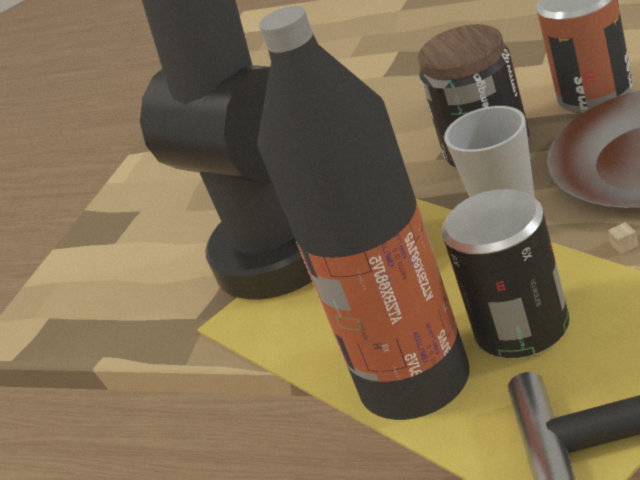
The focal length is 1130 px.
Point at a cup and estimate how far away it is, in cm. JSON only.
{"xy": [493, 160], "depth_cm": 91.8}
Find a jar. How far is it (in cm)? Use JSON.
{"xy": [466, 76], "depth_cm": 101.6}
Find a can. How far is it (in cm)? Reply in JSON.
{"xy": [507, 273], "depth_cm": 79.9}
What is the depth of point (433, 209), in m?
1.045
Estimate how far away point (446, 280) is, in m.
0.954
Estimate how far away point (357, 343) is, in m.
0.801
